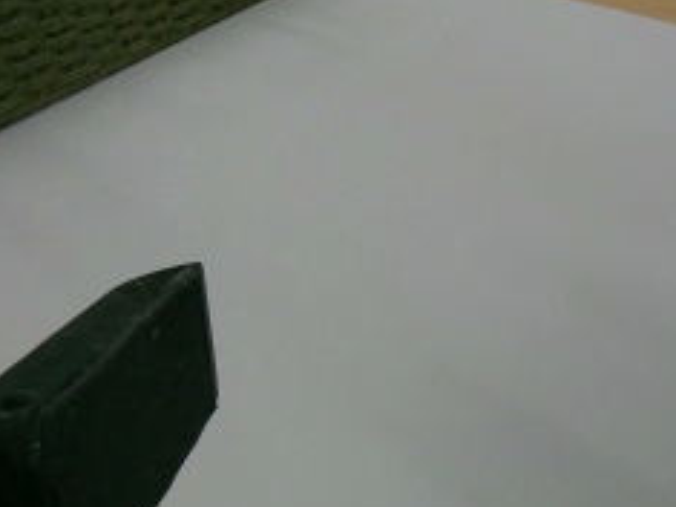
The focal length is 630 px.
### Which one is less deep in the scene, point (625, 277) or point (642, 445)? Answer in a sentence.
From the camera's viewpoint, the closer of point (625, 277) and point (642, 445) is point (642, 445).

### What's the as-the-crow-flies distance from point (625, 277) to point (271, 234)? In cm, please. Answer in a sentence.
The actual distance between point (625, 277) and point (271, 234) is close to 17.0 centimeters.

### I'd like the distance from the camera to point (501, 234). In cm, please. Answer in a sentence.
The range from the camera to point (501, 234) is 29.0 centimeters.

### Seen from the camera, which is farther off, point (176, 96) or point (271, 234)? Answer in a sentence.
Comparing how far point (176, 96) and point (271, 234) are from the camera, the farther is point (176, 96).

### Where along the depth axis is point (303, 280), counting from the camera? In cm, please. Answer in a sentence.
In this image, the depth of point (303, 280) is roughly 29.4 centimeters.

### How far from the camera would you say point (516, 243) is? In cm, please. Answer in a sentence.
Point (516, 243) lies at roughly 28.4 centimeters from the camera.

